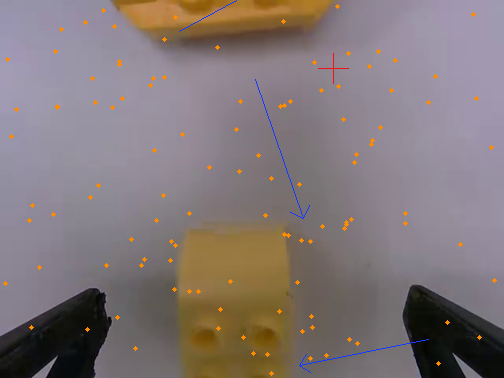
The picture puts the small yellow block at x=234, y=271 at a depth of 8.2 cm.
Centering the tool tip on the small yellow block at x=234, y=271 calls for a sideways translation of 0.5 cm left.
